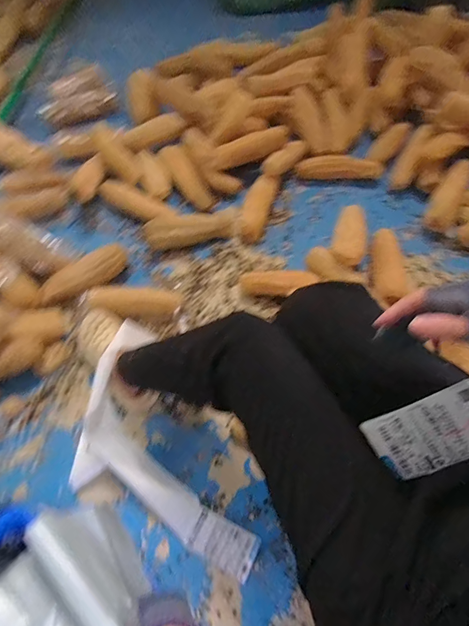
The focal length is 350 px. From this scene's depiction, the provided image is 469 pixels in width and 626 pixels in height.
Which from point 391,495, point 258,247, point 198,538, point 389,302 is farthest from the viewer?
point 258,247

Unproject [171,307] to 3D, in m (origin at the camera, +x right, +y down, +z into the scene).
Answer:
(-0.158, -0.014, 0.869)

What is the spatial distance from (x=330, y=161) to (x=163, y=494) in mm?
1032

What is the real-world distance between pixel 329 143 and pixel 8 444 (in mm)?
1258

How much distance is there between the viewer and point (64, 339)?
851mm

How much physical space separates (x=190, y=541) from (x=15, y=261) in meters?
0.74

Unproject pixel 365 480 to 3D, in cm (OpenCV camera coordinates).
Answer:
(14.8, 19.0, 39.1)

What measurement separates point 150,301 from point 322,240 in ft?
1.71

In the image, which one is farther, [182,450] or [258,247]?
[258,247]

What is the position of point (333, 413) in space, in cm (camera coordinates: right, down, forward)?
(12.5, 12.8, 43.8)

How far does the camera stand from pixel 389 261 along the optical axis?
91.4cm

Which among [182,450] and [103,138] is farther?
[103,138]

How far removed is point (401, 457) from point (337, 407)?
0.292 feet

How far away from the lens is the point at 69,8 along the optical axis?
1379mm

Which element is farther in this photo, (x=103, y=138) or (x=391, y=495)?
(x=103, y=138)

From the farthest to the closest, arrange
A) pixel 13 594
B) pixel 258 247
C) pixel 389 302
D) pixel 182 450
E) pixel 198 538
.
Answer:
pixel 258 247 → pixel 389 302 → pixel 182 450 → pixel 198 538 → pixel 13 594

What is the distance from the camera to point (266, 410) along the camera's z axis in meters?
0.44

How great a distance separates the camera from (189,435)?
759 millimetres

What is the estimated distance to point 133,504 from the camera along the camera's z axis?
2.341 feet

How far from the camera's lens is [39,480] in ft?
2.41

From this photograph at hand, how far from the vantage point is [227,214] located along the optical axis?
102.3 cm

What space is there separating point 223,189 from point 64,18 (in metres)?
1.09

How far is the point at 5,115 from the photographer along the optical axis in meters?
1.14
